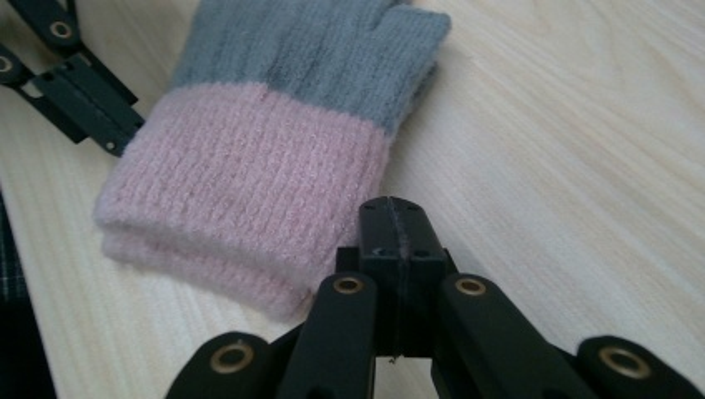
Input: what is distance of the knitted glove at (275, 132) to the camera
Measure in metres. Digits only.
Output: 0.132
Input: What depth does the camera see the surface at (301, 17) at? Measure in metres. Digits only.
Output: 0.149
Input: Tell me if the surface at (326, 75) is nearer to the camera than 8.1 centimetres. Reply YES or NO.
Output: NO
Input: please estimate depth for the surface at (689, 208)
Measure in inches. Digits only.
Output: 4.8
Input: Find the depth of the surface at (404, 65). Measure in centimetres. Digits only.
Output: 13.9
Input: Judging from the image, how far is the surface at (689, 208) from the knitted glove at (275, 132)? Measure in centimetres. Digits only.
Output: 14.5
